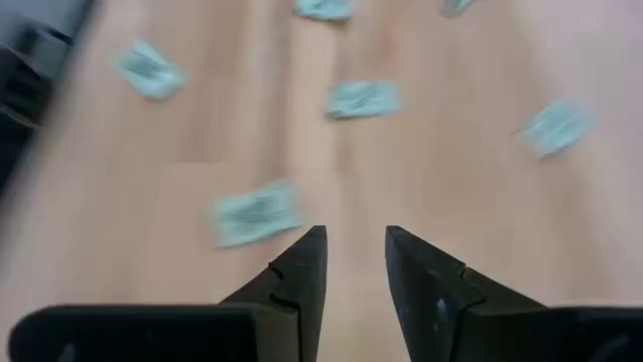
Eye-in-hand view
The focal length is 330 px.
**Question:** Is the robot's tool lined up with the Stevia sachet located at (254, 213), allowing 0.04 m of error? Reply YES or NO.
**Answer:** NO

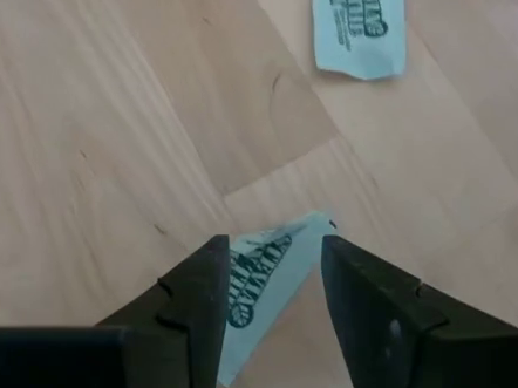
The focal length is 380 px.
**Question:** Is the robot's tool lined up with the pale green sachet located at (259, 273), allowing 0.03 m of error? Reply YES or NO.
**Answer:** YES

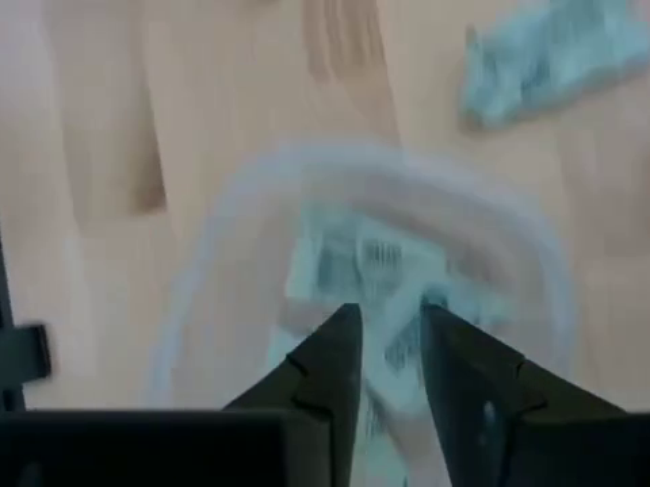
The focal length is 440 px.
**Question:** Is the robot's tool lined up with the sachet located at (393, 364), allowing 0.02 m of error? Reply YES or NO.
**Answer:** NO

